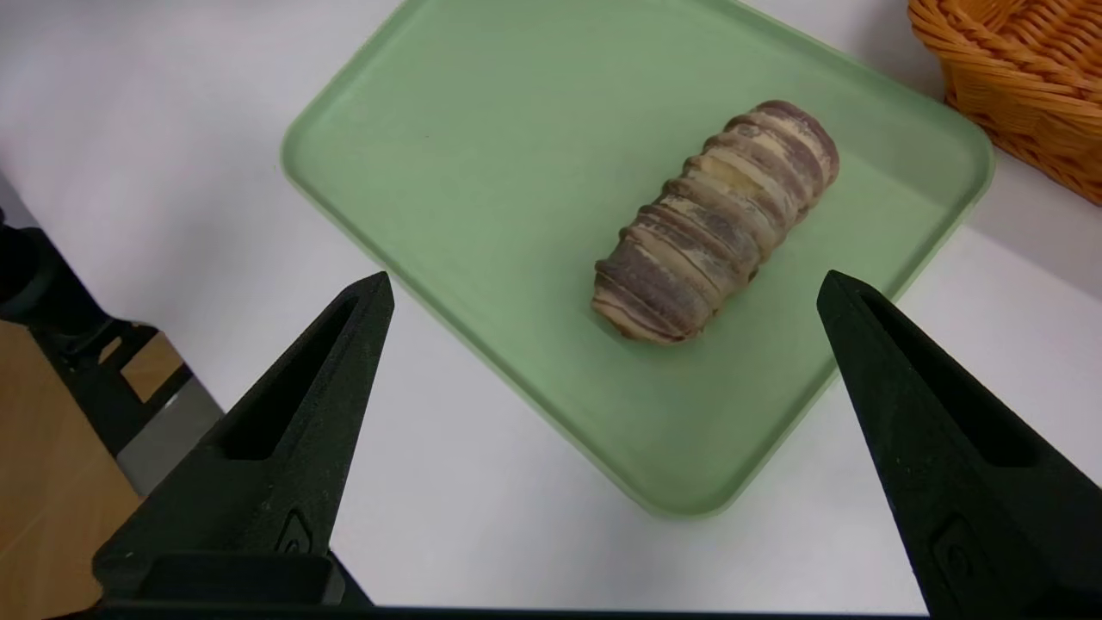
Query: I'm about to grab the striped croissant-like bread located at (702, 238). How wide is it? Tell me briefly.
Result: The striped croissant-like bread located at (702, 238): about 63 millimetres.
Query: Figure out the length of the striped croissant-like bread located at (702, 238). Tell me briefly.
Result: About 146 millimetres.
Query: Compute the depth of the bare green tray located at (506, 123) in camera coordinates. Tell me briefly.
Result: 370 millimetres from the camera.
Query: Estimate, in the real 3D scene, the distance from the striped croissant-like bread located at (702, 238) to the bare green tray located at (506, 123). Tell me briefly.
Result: ~168 millimetres
